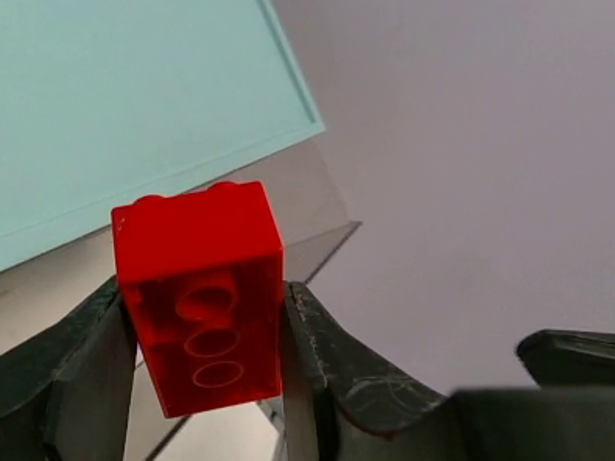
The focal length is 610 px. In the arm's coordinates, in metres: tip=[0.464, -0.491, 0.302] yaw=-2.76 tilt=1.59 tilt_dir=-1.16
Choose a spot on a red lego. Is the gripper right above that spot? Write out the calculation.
Red lego: at (200, 288)
Spot straight below the gripper: (75, 348)
Error right in the image ≈ -0.017 m (measured parallel to the ground, though from here the point appears right of the landing spot)
Error up in the image ≈ -0.014 m (measured parallel to the ground, though from here the point appears above the landing spot)
Image right, in the arm's axes = (cos(yaw), sin(yaw)) = (cos(-2.76), sin(-2.76)) = (-0.928, -0.372)
Image up, in the arm's axes = (-sin(yaw), cos(yaw)) = (0.372, -0.928)
Move = error right * image right + error up * image up = -0.017 * (-0.928, -0.372) + (-0.014) * (0.372, -0.928) = (0.011, 0.019) m
New position = tip + move = (0.464, -0.491) + (0.011, 0.019) = (0.475, -0.472) m
Length of the move = sqrt(0.011^2 + 0.019^2) = 0.022 m
Lined up (within 0.02 m)? 0.022 >= 0.02, so no
